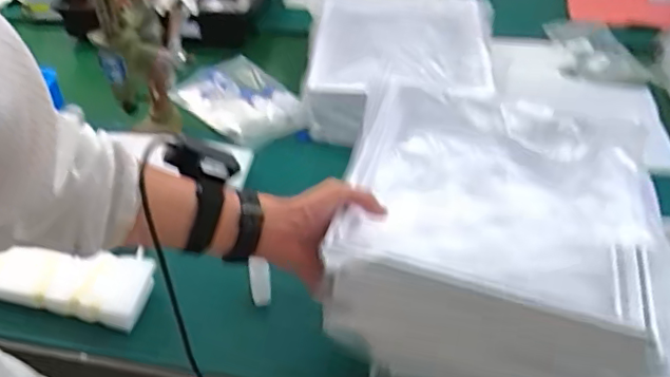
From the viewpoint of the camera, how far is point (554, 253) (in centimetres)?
58.3

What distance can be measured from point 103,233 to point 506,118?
47.7 cm

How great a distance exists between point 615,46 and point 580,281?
71.8cm

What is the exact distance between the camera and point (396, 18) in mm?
1121

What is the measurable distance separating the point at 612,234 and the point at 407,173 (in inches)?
7.58

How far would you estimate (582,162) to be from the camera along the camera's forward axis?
25.63 inches

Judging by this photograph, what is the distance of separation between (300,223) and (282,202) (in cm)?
2.5

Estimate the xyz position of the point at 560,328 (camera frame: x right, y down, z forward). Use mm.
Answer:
(183, 115, 540)

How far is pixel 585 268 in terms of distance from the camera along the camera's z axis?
0.57 metres

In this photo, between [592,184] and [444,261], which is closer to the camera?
[444,261]

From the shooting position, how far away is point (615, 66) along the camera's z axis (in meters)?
1.12

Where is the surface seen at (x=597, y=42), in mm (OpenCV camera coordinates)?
(459, -259, 1174)

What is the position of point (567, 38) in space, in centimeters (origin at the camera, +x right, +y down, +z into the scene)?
(40.8, -26.8, 117.3)

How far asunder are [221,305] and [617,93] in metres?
0.78

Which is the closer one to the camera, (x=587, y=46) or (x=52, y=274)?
(x=52, y=274)

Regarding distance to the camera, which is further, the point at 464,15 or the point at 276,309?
the point at 464,15

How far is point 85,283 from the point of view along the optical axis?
725 millimetres

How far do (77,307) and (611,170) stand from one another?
602 mm

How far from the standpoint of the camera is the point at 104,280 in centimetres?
73.6

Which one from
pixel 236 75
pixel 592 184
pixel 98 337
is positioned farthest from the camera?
pixel 236 75

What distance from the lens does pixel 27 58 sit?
1.151ft

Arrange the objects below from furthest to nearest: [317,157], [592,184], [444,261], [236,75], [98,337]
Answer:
[236,75] > [317,157] > [98,337] > [592,184] > [444,261]

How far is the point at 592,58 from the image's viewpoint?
113.8 centimetres
